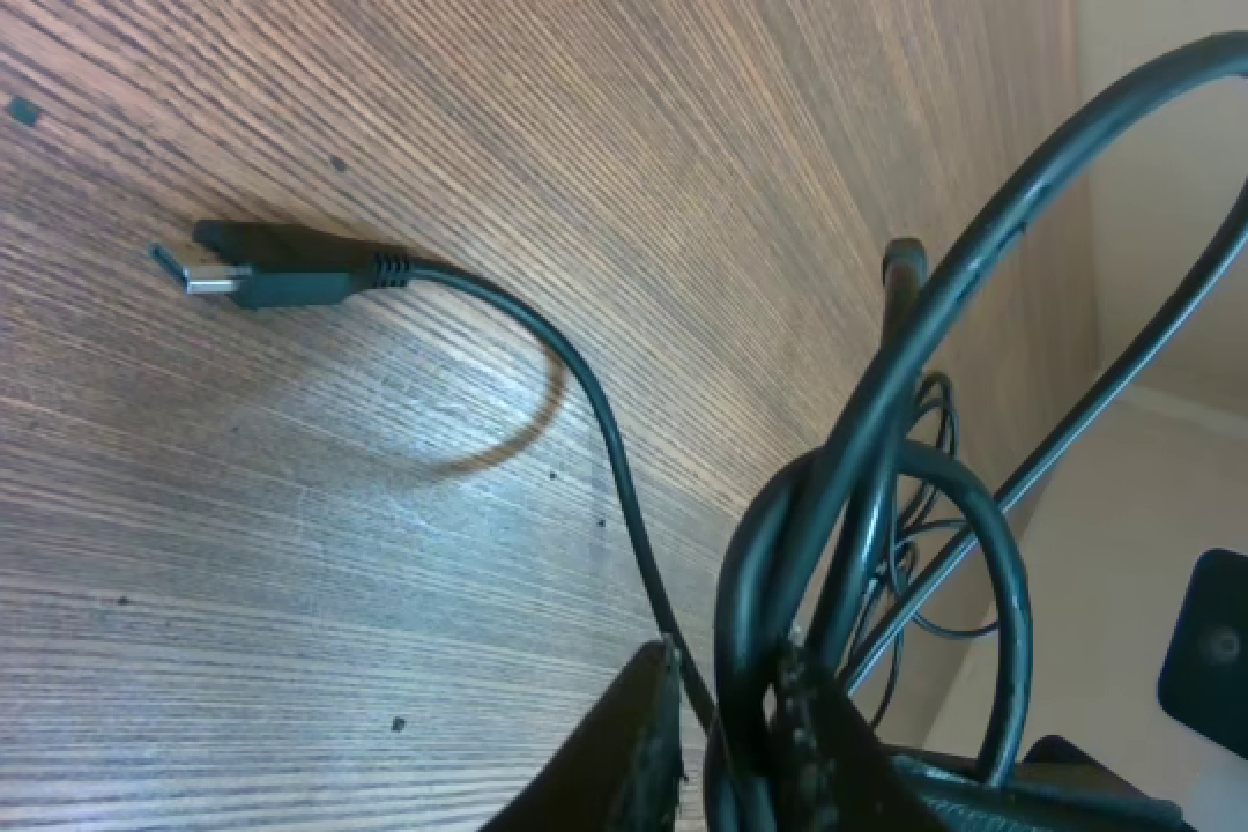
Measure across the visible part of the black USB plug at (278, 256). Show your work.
Actual span ≈ 1.8 cm
Endpoints: (275, 305), (280, 224)
Span in pixels = √((280 - 275)² + (305 - 224)²) = 81 px
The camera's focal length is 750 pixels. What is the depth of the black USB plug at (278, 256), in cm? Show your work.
Distance from the camera = focal length × actual span / span in pixels = 750 × 1.8 / 81 = 16.7 cm
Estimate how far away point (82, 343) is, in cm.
14.3
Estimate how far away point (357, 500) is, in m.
0.199
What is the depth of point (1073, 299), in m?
0.706
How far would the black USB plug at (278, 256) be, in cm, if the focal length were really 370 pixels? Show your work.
Distance from the camera = focal length × actual span / span in pixels = 370 × 1.8 / 81 = 8.2 cm
